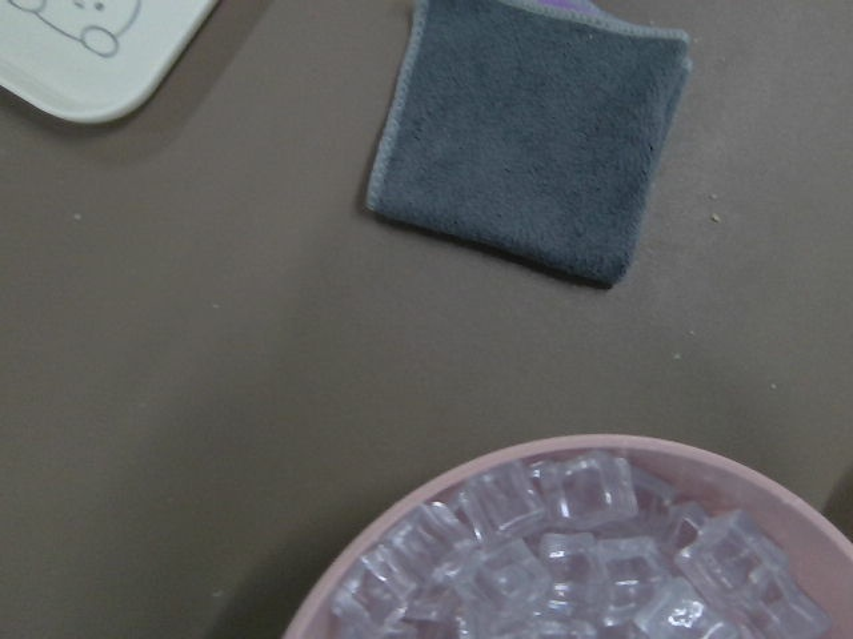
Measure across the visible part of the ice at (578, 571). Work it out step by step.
Real span ≈ 1.9 cm
Edge pixels: (550, 576), (601, 568)
Span in the image = √((601 - 550)² + (576 - 568)²) = 52 px
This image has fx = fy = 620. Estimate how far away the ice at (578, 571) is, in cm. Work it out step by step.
Depth = focal length · real span / span in the image = 620 · 1.9 / 52 = 22.7 cm
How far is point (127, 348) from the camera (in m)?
0.27
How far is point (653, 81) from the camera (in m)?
0.28
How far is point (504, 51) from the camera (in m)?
0.29
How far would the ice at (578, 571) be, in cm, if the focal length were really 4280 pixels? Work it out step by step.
Depth = focal length · real span / span in the image = 4280 · 1.9 / 52 = 156.4 cm
